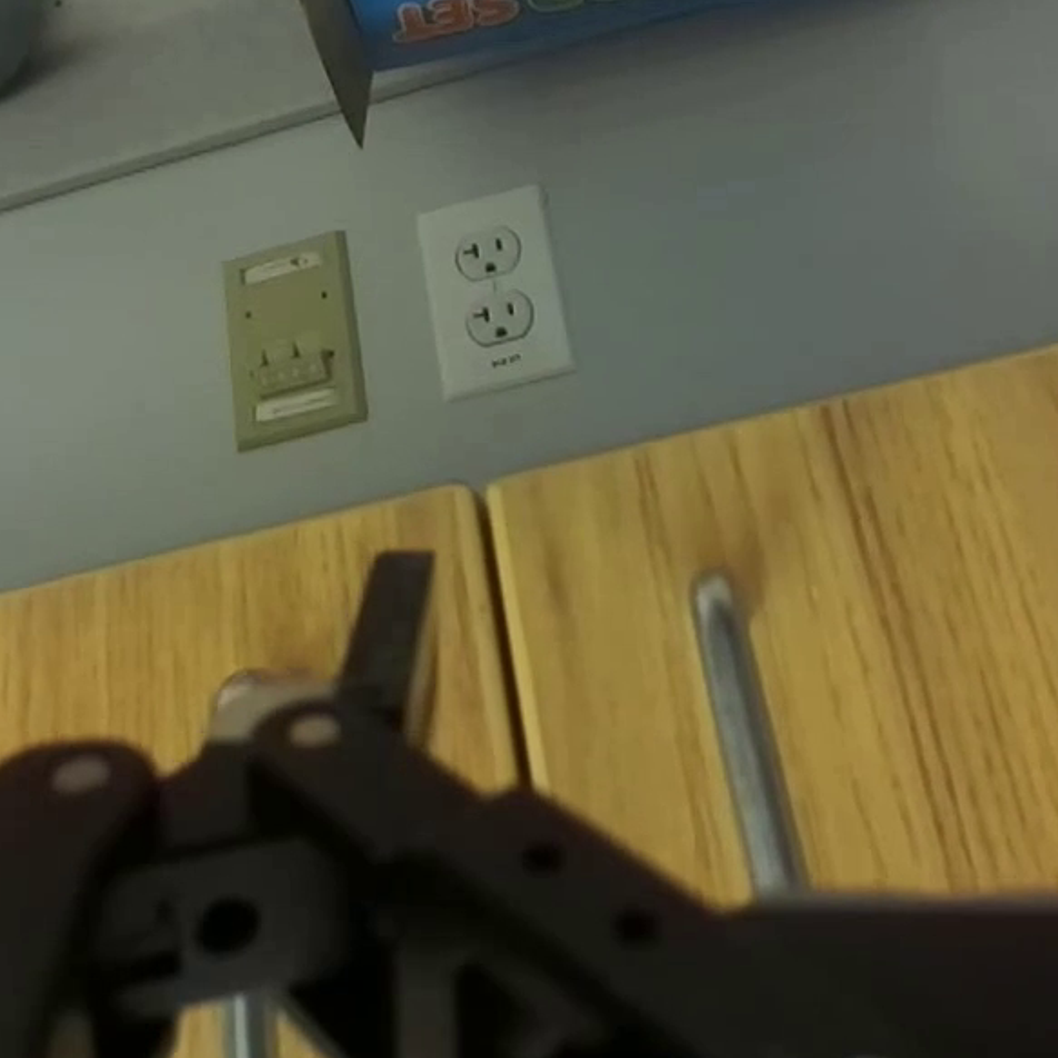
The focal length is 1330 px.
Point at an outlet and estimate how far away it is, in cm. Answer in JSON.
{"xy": [487, 249], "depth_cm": 67.9}
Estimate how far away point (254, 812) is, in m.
0.11
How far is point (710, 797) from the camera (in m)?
0.22
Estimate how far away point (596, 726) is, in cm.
22.5
